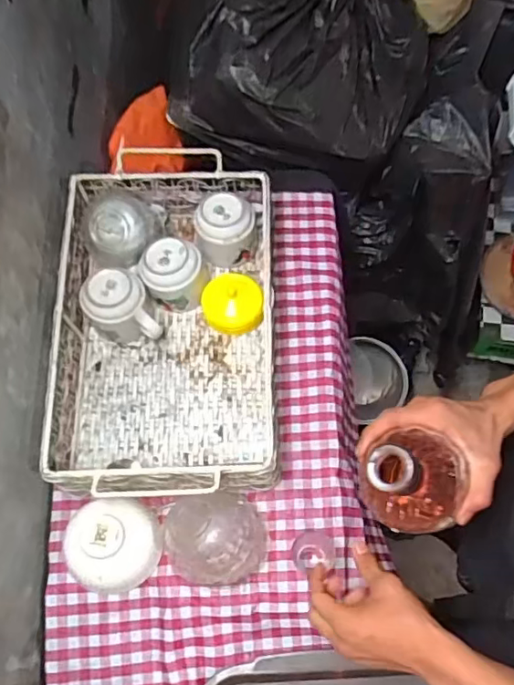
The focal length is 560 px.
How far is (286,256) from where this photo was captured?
0.807m

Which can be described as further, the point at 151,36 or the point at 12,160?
the point at 151,36

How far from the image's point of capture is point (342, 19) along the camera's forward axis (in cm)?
86.2

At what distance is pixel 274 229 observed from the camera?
32.77 inches

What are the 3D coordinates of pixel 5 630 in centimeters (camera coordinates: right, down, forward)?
(-25.7, 29.6, 55.1)

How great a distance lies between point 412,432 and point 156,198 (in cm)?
51.6

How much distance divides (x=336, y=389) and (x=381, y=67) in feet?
1.618

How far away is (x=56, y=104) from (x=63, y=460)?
466mm

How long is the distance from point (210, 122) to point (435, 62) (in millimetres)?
450

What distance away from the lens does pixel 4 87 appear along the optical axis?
2.217 ft

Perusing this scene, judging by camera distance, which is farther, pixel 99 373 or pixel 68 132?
pixel 68 132

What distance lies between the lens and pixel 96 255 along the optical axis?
0.776 metres

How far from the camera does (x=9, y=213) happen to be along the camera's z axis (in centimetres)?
66.1

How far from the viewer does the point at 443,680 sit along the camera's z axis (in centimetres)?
38.3

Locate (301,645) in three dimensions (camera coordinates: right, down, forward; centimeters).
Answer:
(5.1, 35.3, 59.4)

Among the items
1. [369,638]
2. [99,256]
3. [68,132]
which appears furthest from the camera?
[68,132]

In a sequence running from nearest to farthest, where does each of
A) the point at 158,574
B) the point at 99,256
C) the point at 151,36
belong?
the point at 158,574 → the point at 99,256 → the point at 151,36

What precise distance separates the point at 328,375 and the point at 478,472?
299 millimetres

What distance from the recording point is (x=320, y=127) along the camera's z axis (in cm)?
82.8

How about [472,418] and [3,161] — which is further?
[3,161]

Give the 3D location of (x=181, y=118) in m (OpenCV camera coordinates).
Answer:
(-0.094, -0.285, 0.814)

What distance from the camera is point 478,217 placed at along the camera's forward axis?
93.4cm

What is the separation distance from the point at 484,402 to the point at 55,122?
653 millimetres
